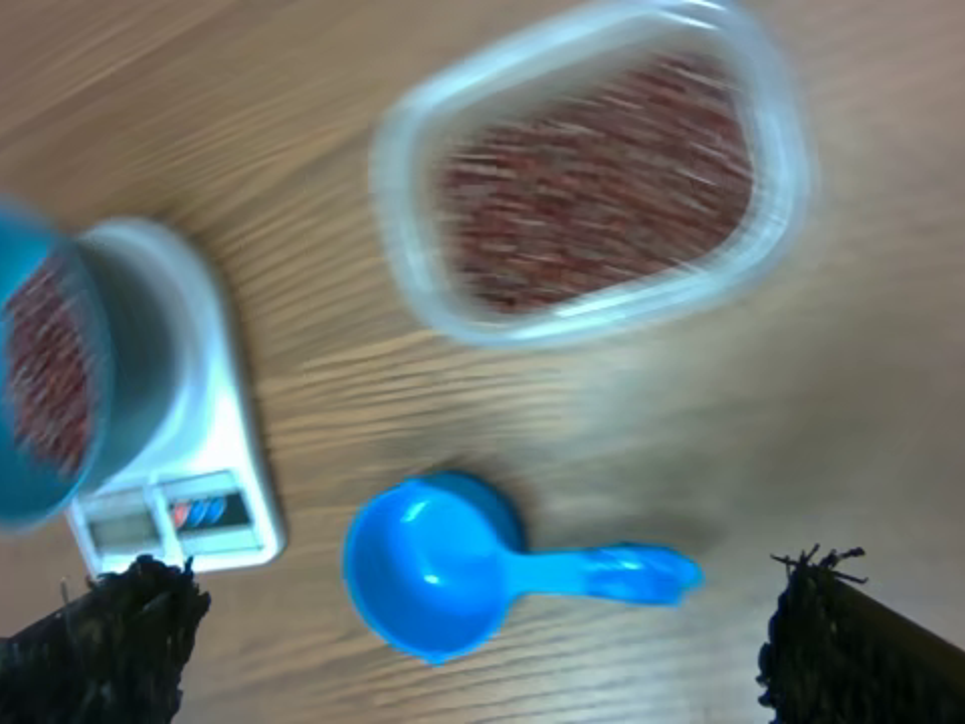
How far does the arm still need to advance before the fingertips are even with the white scale seen at 177,509? Reply in plain English. Depth-wise, along the approach, the white scale seen at 177,509 lies in front of the fingers by 0.255 m.
Tell me the gap between the fingertips and the small blue scoop seen at 441,570. Reply in plain English. The straight-line distance between the gripper tips and the small blue scoop seen at 441,570 is 0.278 m.
Quick one: lateral offset from the jaws to the white scale seen at 177,509? Reply in plain English. The left/right gap between the gripper fingers and the white scale seen at 177,509 measures 0.196 m to the left.
